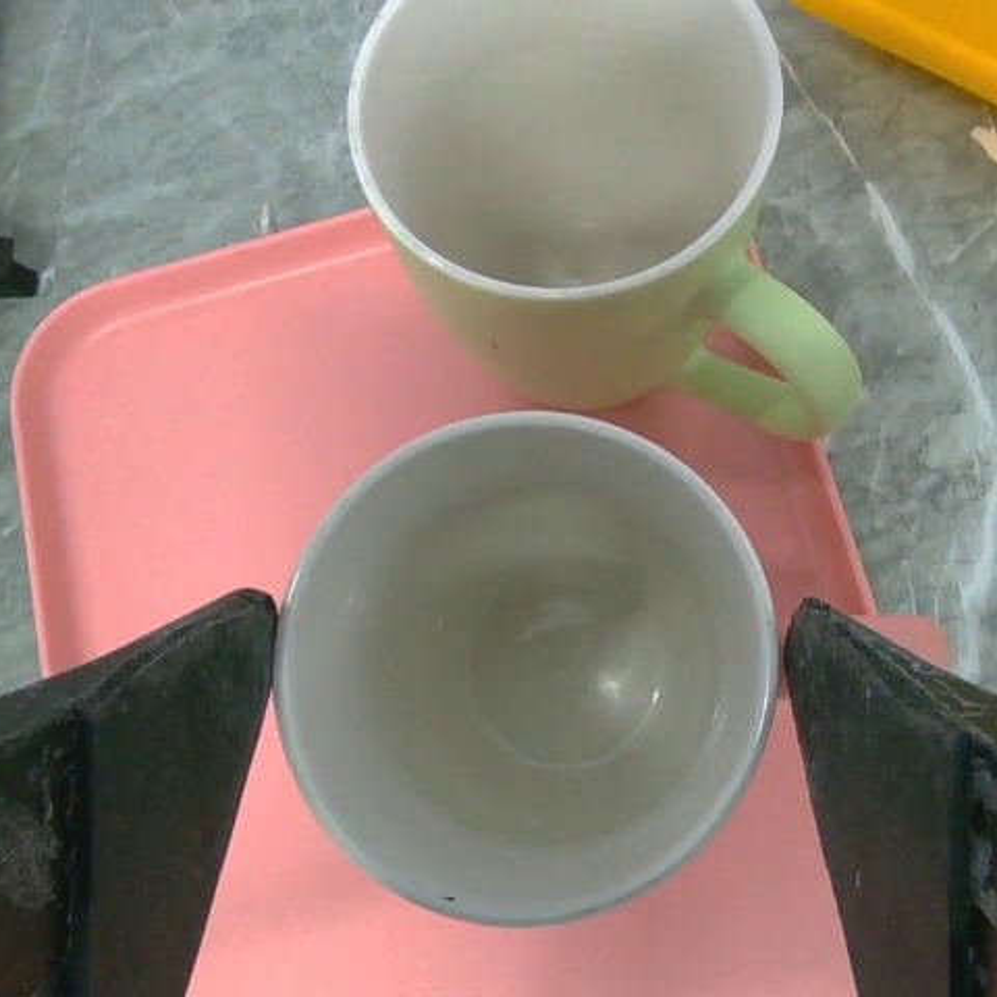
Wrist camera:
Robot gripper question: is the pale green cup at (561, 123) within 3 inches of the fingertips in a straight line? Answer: Nope.
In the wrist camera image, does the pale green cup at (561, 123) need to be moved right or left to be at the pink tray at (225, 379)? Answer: Left.
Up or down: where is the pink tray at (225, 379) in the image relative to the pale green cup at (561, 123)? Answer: Down.
